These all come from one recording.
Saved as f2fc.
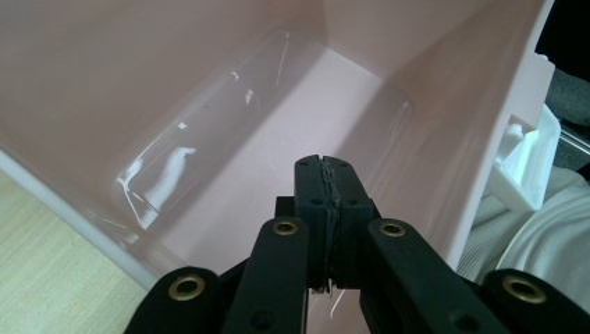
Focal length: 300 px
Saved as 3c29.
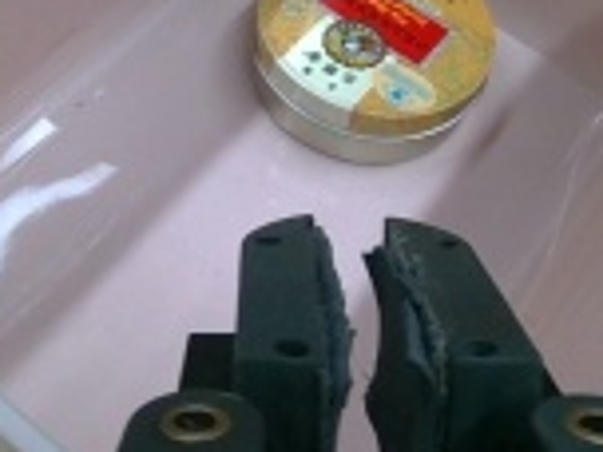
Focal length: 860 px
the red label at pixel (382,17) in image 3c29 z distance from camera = 24.6 cm
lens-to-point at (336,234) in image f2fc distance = 8.3 cm
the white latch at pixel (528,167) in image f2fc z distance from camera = 11.4 cm
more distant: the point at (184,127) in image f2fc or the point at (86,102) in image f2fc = the point at (184,127) in image f2fc
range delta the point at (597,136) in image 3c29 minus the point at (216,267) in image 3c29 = 4.0 cm
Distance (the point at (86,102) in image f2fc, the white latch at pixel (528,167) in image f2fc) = 19.9 cm
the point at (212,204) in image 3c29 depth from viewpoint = 23.8 cm
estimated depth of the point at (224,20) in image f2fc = 20.9 cm
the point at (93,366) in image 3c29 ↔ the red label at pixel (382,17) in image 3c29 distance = 12.5 cm
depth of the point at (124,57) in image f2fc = 15.6 cm
